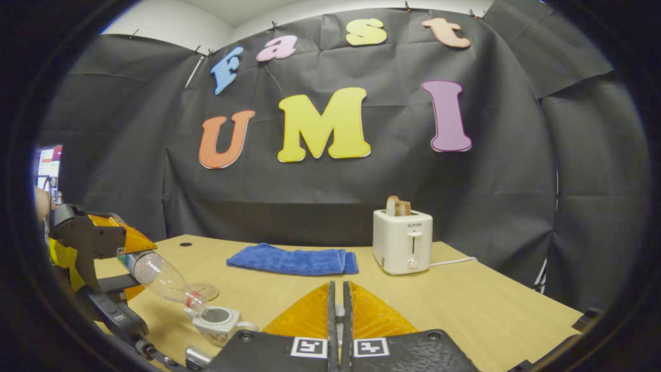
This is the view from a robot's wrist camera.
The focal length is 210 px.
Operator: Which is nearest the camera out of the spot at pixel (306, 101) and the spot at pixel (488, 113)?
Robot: The spot at pixel (488, 113)
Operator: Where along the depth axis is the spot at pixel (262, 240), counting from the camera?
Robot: 794 millimetres
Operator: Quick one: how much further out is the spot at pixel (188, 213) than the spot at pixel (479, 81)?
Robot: 343 millimetres
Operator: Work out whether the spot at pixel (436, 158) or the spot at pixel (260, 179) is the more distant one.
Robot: The spot at pixel (260, 179)
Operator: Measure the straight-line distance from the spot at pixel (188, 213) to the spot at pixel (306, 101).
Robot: 864 millimetres
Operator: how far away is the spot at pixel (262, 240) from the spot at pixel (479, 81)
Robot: 1154 millimetres
